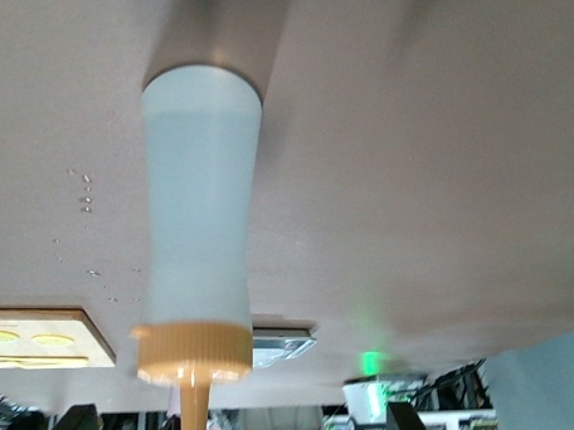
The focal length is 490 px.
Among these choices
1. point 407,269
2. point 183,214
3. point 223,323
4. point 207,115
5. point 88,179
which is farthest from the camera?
point 407,269

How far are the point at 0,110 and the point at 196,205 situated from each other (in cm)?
14.7

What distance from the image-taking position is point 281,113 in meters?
0.304

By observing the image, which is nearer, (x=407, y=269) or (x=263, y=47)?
(x=263, y=47)

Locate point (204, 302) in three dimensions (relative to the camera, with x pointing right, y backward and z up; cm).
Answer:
(-3.6, -21.2, -3.9)

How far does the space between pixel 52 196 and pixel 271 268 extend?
245 mm

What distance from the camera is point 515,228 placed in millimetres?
479

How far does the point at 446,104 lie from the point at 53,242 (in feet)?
1.185

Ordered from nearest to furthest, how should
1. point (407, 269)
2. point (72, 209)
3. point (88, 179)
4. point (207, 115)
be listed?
point (207, 115), point (88, 179), point (72, 209), point (407, 269)

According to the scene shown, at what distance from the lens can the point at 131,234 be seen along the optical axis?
17.52 inches

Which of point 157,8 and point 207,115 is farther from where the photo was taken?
point 207,115

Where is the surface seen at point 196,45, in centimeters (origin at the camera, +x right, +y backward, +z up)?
(-4.6, -25.2, 8.7)

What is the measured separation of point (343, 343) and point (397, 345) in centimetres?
11.9

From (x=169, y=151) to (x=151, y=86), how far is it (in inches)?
1.75

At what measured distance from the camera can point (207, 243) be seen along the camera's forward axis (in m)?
0.227

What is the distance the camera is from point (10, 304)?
0.610 meters

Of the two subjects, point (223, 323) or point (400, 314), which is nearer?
point (223, 323)

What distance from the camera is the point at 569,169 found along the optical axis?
0.383 metres

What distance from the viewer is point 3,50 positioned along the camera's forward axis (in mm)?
246

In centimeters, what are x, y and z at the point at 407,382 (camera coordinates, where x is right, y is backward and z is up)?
(32.6, -131.3, -45.7)

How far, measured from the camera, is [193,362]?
202mm

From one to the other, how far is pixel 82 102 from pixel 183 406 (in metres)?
0.183

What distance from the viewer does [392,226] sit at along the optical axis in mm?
461
